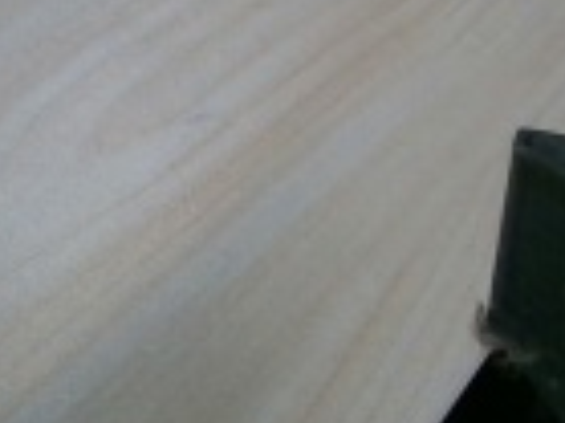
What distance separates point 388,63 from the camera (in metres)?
0.177

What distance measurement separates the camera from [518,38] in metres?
0.194

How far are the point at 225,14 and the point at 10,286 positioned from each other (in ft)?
0.231

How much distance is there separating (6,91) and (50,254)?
3.0 cm

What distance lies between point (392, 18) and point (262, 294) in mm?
71

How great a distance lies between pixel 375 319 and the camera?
0.488ft

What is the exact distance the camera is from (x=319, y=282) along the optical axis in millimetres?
148

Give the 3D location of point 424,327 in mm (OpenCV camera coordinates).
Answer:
(22, 18, 152)

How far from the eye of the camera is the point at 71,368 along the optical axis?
0.125 m

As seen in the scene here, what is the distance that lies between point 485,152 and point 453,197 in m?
0.014

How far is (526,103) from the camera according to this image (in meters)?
0.185

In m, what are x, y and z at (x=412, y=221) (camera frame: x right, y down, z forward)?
(0.021, 0.001, 0.161)

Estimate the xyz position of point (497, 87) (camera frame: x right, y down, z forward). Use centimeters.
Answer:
(4.1, -2.5, 18.5)

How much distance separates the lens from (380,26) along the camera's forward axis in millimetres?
181

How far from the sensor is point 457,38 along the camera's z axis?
0.188 m

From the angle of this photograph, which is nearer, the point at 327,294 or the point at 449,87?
the point at 327,294

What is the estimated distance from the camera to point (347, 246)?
15.3cm

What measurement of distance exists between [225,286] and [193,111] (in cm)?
3.3

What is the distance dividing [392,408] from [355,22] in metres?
0.076
